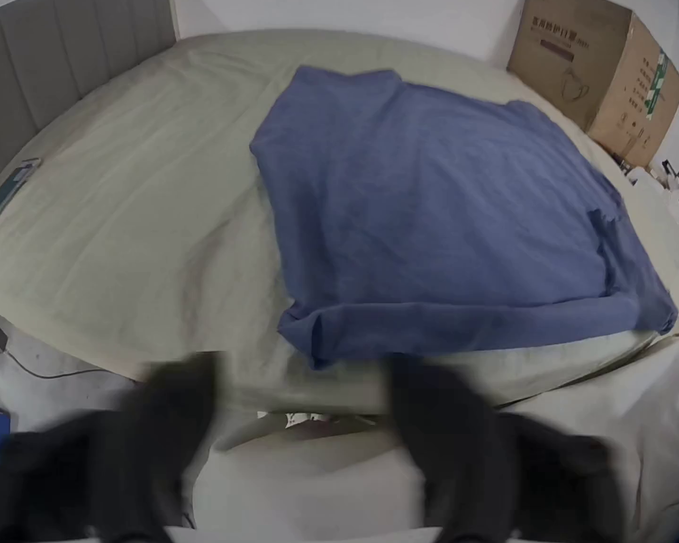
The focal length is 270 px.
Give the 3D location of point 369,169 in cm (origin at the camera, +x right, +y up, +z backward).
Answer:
(3.0, 9.5, -24.1)

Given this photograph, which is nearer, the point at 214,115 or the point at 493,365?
the point at 493,365

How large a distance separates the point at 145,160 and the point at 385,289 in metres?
0.284

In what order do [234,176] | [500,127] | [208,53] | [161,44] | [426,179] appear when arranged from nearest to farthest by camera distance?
[234,176], [426,179], [500,127], [208,53], [161,44]

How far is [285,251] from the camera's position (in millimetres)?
178

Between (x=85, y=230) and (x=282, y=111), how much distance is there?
0.270m

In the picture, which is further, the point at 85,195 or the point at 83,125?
the point at 83,125

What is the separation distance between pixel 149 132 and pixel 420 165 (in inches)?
13.56

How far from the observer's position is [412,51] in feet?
2.106

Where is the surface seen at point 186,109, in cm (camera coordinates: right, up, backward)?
(-22.0, 23.6, -30.0)

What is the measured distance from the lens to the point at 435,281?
183mm

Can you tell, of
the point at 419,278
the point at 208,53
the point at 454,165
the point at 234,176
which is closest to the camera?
the point at 419,278

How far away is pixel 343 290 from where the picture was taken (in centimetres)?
17.2

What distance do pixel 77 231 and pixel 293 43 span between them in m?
0.744

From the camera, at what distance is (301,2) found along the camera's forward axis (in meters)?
0.677

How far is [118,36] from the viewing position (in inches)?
15.09

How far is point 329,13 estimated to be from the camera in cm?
72.4

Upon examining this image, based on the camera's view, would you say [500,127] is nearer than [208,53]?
Yes

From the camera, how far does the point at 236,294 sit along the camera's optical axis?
163mm

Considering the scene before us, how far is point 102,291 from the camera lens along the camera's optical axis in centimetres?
14.5

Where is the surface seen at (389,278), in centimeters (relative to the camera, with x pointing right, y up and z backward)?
(3.4, -0.5, -18.0)

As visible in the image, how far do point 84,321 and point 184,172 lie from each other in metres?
0.167

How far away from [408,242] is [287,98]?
0.284m
